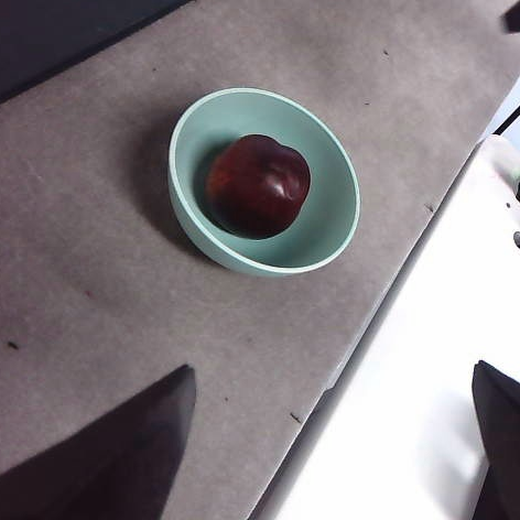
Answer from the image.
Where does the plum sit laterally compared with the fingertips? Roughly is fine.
0.05 m to the left
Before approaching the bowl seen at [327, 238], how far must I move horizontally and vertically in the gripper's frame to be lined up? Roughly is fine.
0.01 m to the left; 0.03 m down
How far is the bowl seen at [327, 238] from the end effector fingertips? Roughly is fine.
approximately 0.20 m
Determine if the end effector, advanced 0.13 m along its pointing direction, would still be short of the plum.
yes
